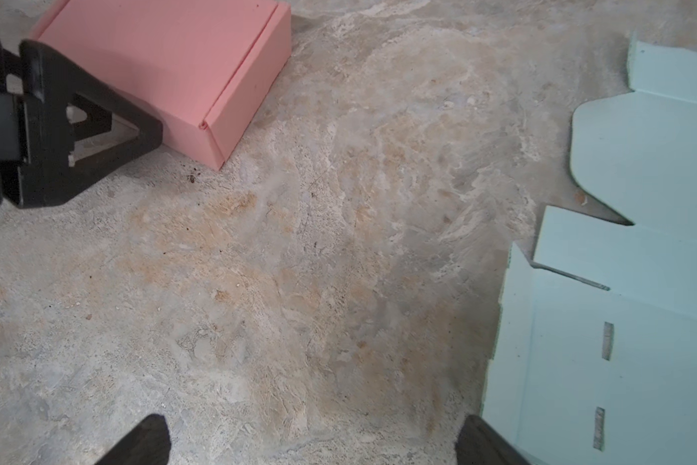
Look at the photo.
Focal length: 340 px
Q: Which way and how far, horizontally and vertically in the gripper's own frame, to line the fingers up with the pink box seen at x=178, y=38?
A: It's 81 millimetres to the left and 101 millimetres up.
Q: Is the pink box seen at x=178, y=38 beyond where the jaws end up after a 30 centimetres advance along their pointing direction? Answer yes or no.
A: No.
